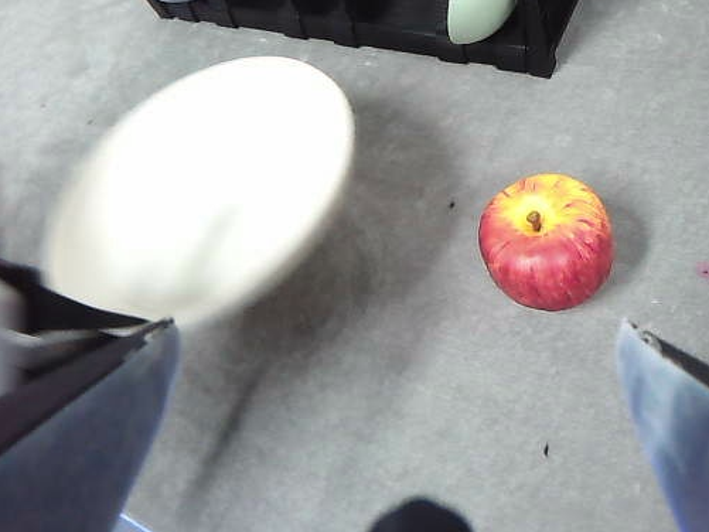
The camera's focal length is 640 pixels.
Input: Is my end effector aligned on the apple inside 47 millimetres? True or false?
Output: false
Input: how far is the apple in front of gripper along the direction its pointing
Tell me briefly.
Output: Approx. 183 millimetres.
